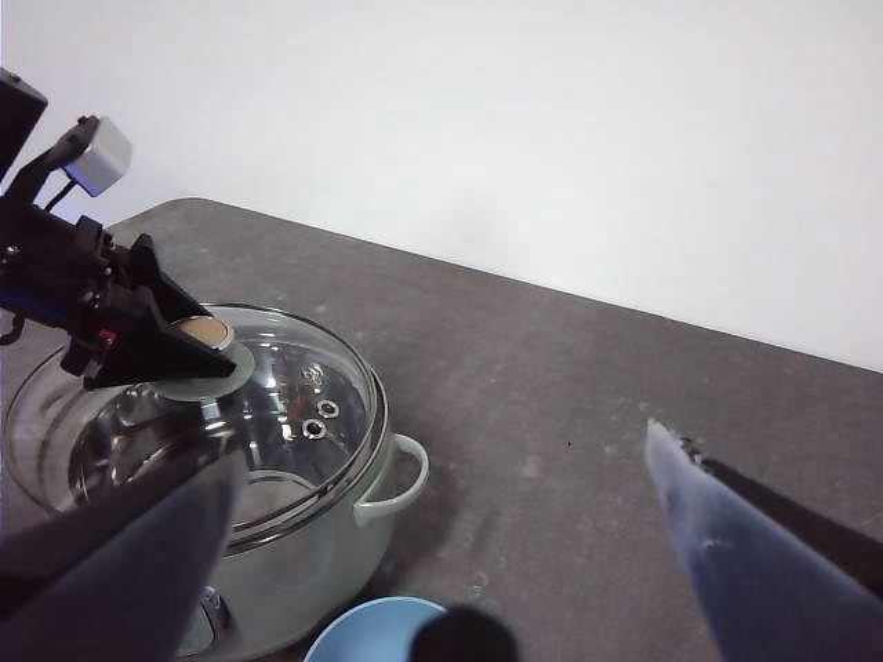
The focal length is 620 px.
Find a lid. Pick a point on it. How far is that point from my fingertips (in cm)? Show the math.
Where the fingertips would meet: at (452, 449), depth ≈ 13.4 cm
Lid: at (301, 417), depth ≈ 53.3 cm
Ahead = object depth - fingertip depth = 53.3 - 13.4 = 39.9 cm
Right of the fingertips ≈ -12.9 cm
Down from the fingertips ≈ 5.0 cm
Distance = √(ahead² + right² + down²) = √(39.9² + (-12.9)² + 5.0²) = 42.2 cm
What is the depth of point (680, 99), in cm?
67.3
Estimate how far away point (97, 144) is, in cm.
34.7
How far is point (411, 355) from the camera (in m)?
0.729
